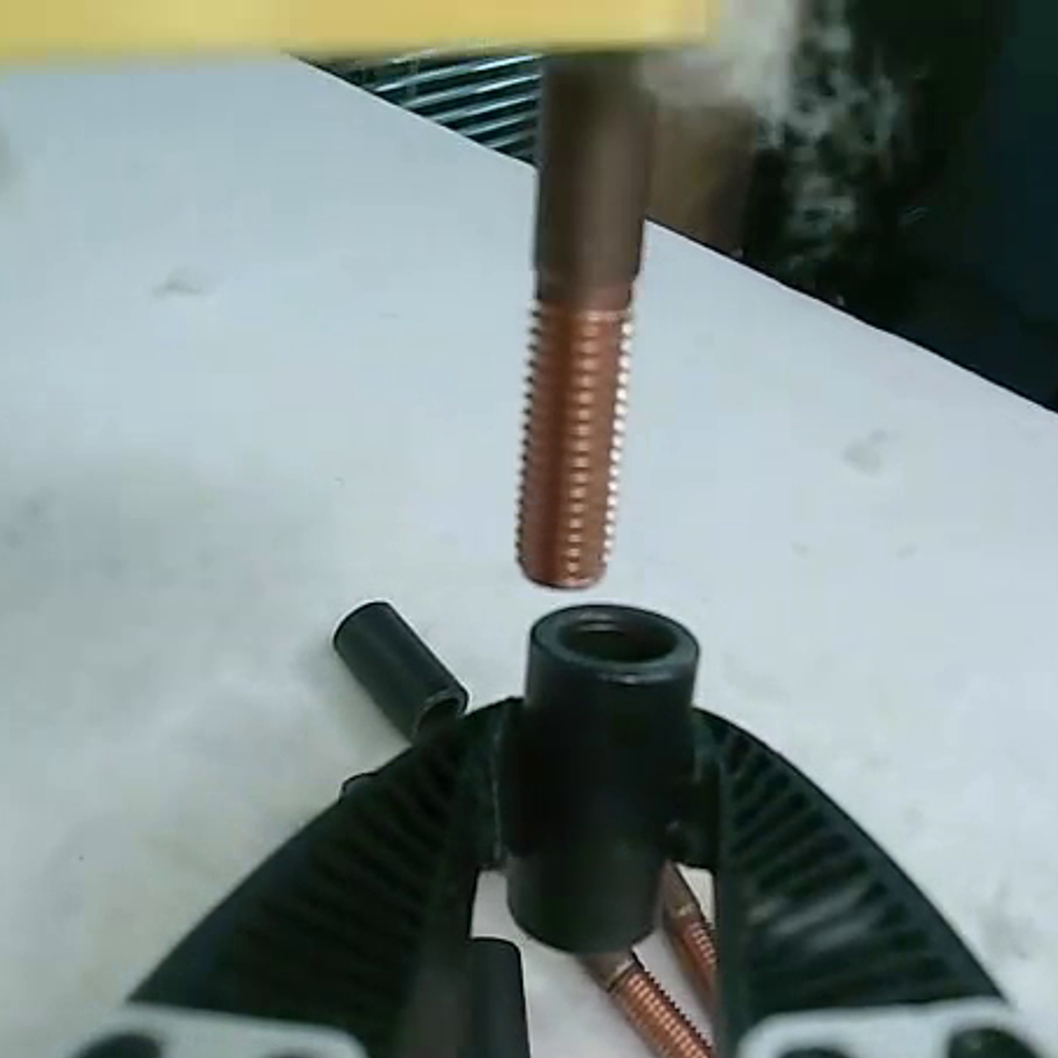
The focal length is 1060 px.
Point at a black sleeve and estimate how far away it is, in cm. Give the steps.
Position in the image: (601, 769)
Edges: (553, 946), (634, 608)
Apparent size = sqrt((634 - 553)^2 + (946 - 608)^2) = 348 px
Real size ≈ 4.1 cm
Depth = focal length * real size / apparent size = 1060 * 4.1 / 348 = 12.5 cm
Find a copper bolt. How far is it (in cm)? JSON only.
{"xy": [578, 374], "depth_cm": 9.7}
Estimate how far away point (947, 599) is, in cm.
30.9
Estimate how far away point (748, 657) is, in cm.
27.8
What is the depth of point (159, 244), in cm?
39.1
